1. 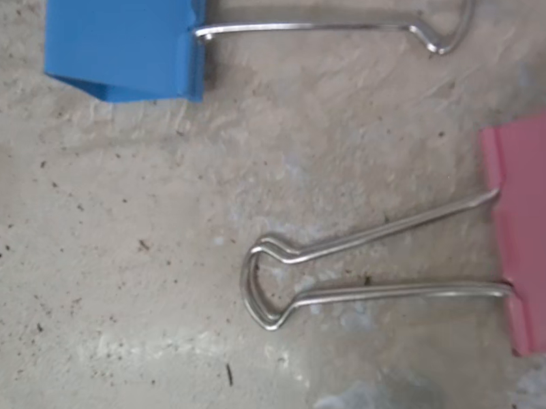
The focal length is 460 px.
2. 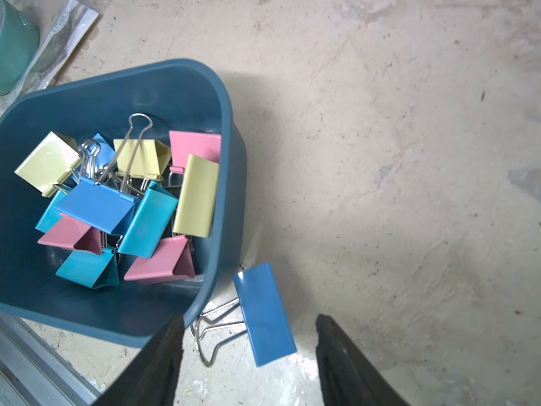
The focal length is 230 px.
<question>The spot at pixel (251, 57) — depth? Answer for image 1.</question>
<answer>Maybe 12.9 cm.</answer>
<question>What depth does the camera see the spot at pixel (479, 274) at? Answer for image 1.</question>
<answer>I'd say 10.8 cm.</answer>
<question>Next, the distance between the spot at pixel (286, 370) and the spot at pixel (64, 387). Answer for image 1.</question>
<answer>approx 6.8 cm</answer>
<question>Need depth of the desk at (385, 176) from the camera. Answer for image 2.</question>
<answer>The desk at (385, 176) sits about 16.4 cm away.</answer>
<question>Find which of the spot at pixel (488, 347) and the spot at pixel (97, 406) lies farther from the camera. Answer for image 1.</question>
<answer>The spot at pixel (97, 406) is further.</answer>
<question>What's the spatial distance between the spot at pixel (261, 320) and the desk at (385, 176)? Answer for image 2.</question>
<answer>Roughly 12.1 cm in a straight line.</answer>
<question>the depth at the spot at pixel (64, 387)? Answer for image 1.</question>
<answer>The depth is 14.0 cm.</answer>
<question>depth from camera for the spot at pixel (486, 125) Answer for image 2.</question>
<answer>The camera is 15.6 cm from the spot at pixel (486, 125).</answer>
